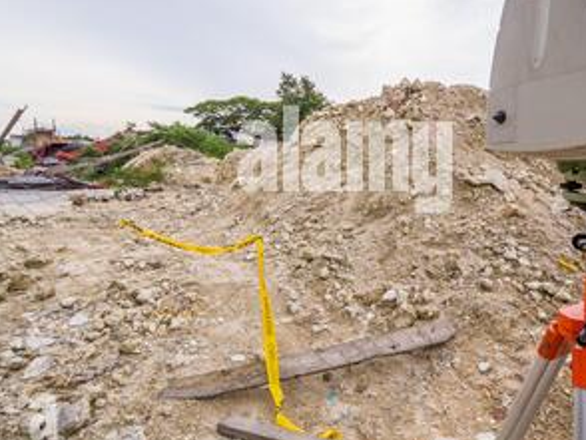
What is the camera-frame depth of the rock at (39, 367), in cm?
237.9
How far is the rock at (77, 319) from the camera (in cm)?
291.3
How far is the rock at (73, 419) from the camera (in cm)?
199.6
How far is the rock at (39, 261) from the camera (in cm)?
387.7
